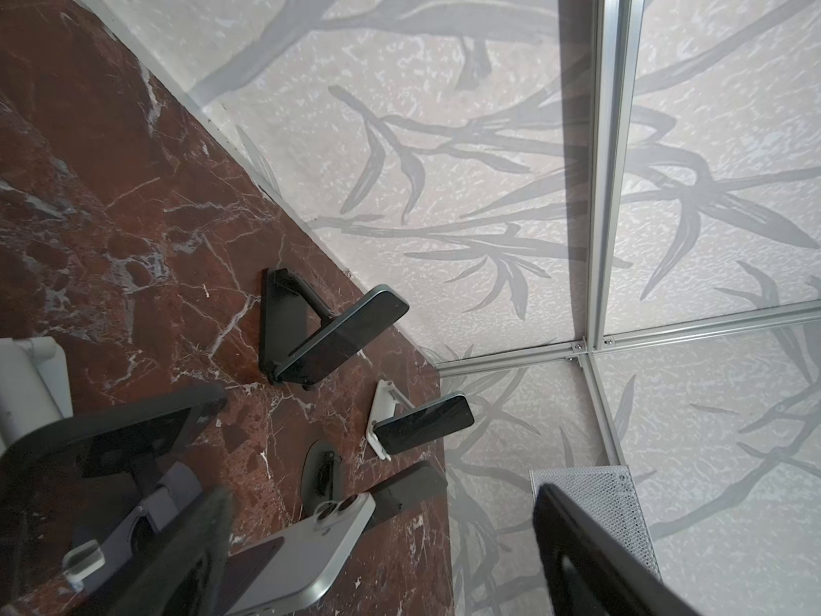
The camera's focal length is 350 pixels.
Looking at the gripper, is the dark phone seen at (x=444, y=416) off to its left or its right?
right
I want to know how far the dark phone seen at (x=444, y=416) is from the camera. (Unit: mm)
516
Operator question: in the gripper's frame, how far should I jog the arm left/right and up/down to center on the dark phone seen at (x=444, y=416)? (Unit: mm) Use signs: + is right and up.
97, -280
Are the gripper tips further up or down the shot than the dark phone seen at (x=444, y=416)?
down
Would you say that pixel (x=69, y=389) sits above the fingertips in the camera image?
yes
